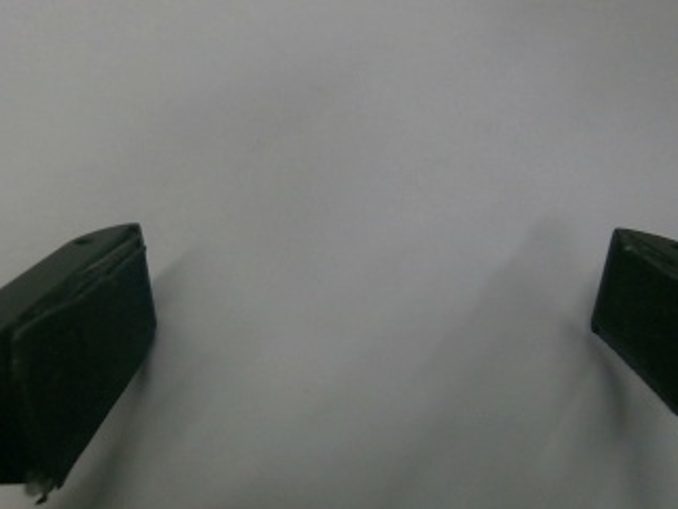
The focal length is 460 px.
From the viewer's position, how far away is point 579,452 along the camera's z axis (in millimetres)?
86

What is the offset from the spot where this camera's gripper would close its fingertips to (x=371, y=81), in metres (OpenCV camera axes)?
(-0.002, -0.053, 0.011)

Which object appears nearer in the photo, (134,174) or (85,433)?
(85,433)

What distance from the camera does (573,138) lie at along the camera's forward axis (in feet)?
0.387

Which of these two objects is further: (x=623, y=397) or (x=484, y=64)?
(x=484, y=64)

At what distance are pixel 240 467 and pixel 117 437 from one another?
24mm

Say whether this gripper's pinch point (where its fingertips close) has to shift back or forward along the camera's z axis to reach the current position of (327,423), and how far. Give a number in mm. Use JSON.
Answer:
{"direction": "back", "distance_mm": 25}

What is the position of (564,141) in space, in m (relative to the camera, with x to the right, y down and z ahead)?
(0.058, -0.029, 0.118)

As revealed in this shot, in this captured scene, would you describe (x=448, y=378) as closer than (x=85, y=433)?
No

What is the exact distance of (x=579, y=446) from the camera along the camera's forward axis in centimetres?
8.7

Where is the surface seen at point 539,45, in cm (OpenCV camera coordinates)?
(5.8, -6.1, 13.2)

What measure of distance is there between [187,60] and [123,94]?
0.019 meters

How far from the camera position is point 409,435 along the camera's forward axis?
0.282 feet

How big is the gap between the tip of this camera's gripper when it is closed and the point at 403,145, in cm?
3.4

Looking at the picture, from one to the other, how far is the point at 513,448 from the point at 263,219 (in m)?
0.069

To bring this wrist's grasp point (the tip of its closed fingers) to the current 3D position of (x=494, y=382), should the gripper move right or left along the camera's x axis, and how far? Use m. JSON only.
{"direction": "right", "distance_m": 0.020}

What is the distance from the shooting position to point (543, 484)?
84 millimetres

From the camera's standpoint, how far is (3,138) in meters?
0.112

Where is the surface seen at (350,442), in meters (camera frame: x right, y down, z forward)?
(0.002, 0.035, 0.086)

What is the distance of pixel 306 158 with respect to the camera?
0.112 metres

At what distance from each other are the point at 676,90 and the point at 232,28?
12.6 centimetres

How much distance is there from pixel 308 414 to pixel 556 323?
0.055 metres

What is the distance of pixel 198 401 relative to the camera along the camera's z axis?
0.088 meters

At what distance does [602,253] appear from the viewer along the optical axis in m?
0.105

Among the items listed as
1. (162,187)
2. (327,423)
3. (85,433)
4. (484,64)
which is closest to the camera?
(85,433)

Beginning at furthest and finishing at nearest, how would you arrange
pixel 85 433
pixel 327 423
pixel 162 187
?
pixel 162 187 > pixel 327 423 > pixel 85 433

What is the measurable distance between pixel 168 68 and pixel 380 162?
2.49 inches
